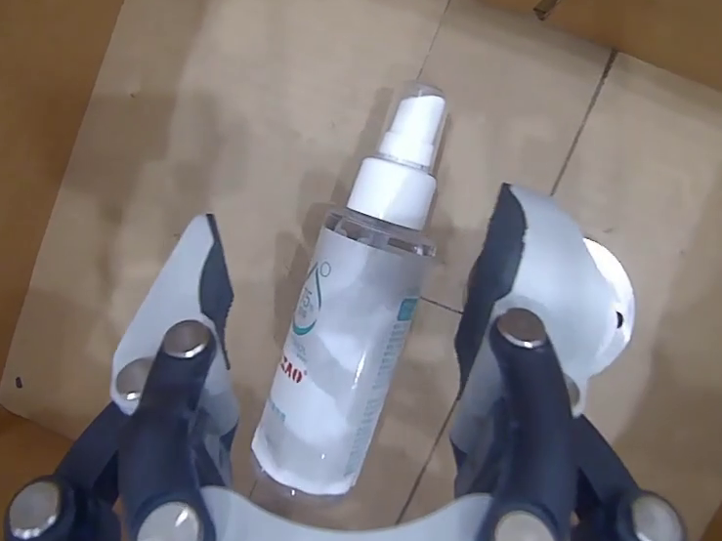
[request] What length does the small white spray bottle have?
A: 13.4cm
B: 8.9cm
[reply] A: 13.4cm
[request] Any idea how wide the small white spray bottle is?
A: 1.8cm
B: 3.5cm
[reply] B: 3.5cm
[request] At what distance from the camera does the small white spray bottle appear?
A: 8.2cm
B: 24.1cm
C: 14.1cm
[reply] C: 14.1cm
